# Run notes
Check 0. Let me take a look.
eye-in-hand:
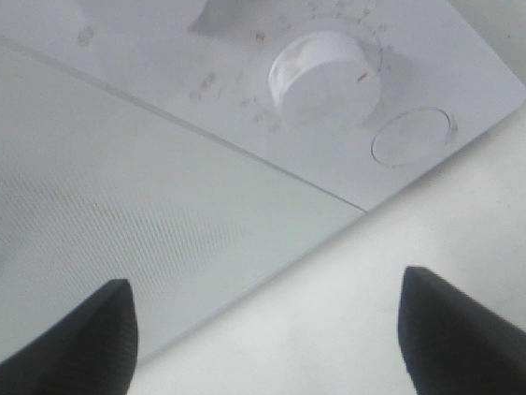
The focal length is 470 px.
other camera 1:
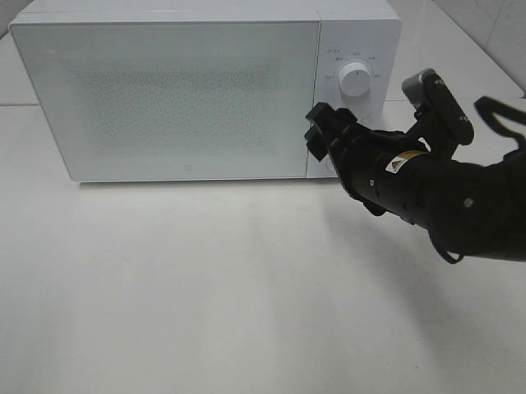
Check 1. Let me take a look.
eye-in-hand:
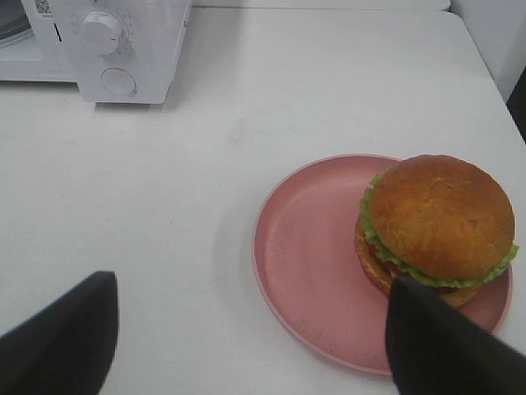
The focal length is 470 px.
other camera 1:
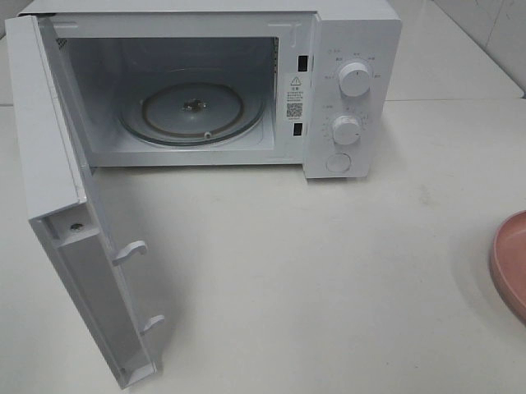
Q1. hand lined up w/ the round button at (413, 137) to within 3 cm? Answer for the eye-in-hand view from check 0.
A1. Nope.

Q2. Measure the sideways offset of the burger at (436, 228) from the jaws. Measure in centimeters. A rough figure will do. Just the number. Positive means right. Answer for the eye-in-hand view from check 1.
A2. 12

